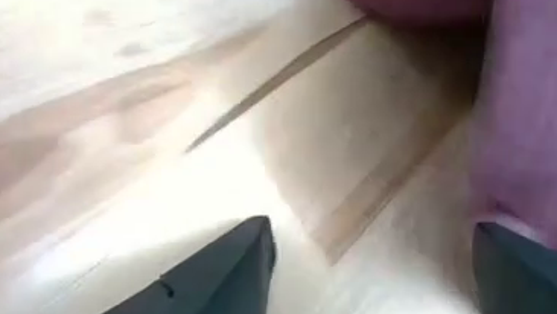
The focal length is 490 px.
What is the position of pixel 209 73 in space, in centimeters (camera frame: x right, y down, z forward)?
(-1.5, -1.8, 11.1)

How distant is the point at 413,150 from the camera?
0.475ft

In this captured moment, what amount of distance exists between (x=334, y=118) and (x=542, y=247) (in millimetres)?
61

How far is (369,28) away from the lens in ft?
0.469

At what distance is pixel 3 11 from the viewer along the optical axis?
0.091m

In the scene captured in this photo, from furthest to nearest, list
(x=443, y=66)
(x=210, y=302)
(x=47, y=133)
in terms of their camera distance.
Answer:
(x=443, y=66)
(x=47, y=133)
(x=210, y=302)

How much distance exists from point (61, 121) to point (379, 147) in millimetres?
81

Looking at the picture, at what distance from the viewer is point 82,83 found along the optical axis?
0.097m

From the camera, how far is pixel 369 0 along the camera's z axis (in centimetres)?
14.0

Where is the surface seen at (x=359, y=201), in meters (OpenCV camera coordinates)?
(0.022, 0.012, 0.129)

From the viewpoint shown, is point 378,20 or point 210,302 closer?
point 210,302

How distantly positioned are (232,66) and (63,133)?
0.129 feet

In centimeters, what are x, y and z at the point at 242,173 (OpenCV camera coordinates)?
(-0.8, 0.4, 11.2)

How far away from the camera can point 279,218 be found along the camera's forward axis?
11.5cm

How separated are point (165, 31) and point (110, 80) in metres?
0.017

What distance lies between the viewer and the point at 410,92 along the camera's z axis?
14.8cm

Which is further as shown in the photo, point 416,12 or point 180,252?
point 416,12

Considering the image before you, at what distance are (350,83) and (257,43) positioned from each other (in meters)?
0.030

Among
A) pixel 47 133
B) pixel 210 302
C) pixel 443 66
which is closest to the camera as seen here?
pixel 210 302

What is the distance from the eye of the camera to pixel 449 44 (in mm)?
164

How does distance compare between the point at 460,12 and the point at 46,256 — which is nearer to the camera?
the point at 46,256

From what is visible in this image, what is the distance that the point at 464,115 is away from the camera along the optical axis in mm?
162

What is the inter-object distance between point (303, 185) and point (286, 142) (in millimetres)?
11
